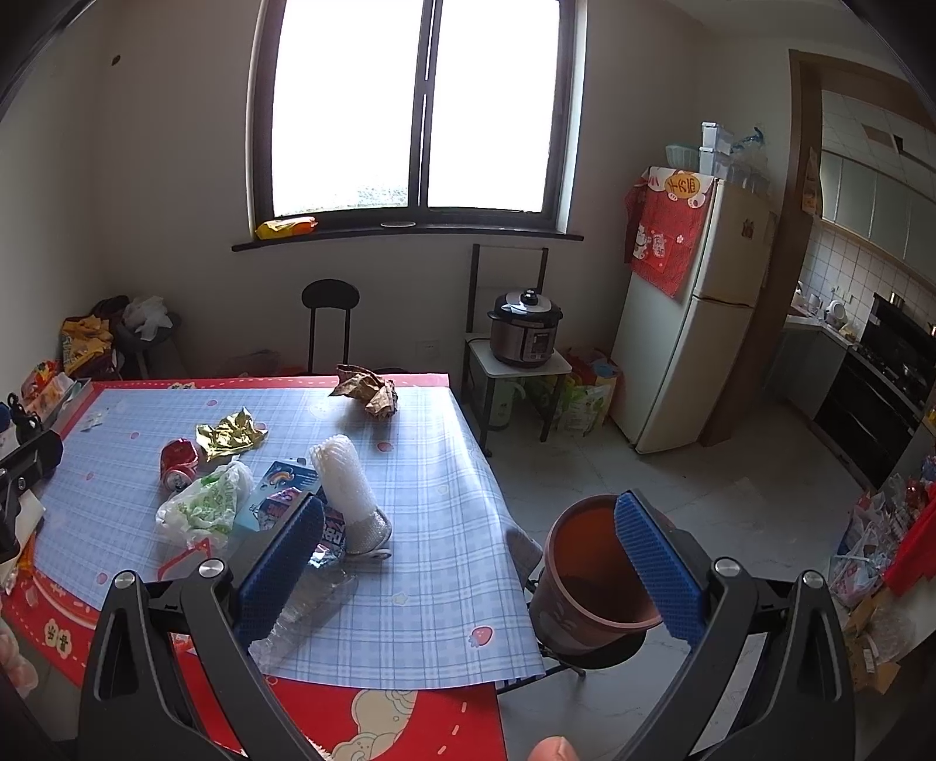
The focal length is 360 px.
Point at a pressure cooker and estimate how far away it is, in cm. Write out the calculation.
Pixel: (527, 334)
Endpoints: (512, 365), (531, 289)
Size in the image = sqrt((531 - 512)^2 + (365 - 289)^2) = 78 px
True size: about 32.1 cm
Distance = focal length * true size / size in the image = 360 * 32.1 / 78 = 148.2 cm
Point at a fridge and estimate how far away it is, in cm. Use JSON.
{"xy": [691, 305], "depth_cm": 125.1}
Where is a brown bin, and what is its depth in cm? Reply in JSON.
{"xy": [594, 571], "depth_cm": 63.6}
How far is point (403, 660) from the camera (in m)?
0.33
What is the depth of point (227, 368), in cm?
145.1
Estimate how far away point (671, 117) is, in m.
1.23
